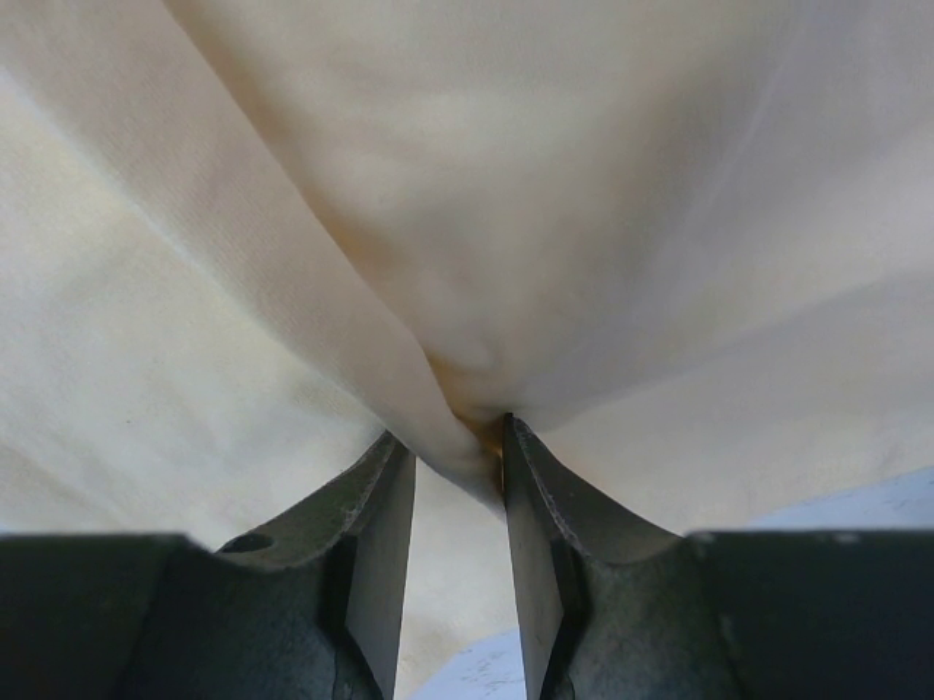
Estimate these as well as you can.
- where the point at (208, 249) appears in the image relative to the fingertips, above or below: Above
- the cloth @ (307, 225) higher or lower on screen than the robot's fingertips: Higher
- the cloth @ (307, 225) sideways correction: Left 2.8 centimeters
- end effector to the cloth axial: 0.7 centimeters
